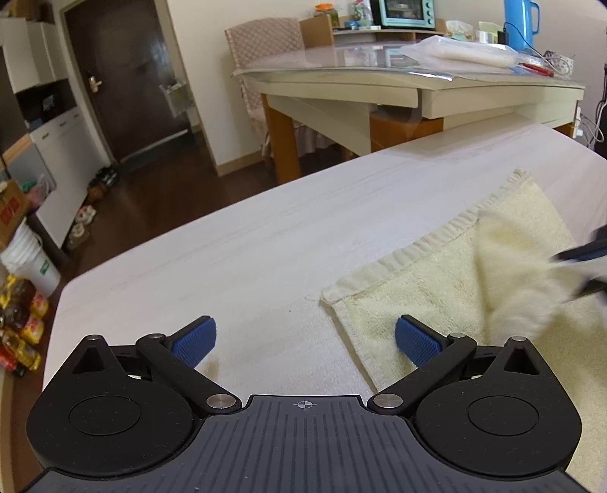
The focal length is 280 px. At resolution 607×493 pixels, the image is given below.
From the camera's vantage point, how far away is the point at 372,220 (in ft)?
0.739

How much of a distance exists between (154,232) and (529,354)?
1.662m

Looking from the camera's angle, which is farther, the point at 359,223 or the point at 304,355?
the point at 359,223

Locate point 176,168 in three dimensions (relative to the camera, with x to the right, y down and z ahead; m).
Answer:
(-1.018, -0.651, 2.052)

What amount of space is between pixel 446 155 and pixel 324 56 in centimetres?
36.5

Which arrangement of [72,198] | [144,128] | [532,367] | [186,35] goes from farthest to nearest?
1. [144,128]
2. [72,198]
3. [186,35]
4. [532,367]

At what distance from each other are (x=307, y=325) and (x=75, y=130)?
290.3 cm

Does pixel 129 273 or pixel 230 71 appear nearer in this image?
pixel 129 273

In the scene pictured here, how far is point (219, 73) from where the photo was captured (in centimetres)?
134.1

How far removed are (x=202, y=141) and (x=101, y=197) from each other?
106.9 cm

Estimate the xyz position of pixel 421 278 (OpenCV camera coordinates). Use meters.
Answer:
(0.075, 0.018, 0.171)

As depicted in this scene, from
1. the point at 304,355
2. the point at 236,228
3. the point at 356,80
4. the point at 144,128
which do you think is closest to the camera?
the point at 304,355

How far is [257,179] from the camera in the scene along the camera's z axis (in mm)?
1643

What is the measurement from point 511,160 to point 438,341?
294 millimetres

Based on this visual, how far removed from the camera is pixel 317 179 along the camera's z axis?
28.9 centimetres

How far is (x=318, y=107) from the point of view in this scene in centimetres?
49.5

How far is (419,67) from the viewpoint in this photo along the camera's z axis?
300mm

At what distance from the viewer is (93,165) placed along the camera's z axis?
2.105 m

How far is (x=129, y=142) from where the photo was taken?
247.3 cm

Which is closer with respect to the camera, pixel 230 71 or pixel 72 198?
pixel 230 71

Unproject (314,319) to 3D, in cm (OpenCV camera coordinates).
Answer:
(0.6, 4.2, 16.7)

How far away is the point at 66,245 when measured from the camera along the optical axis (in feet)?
4.689

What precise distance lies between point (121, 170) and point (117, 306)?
2.912 metres
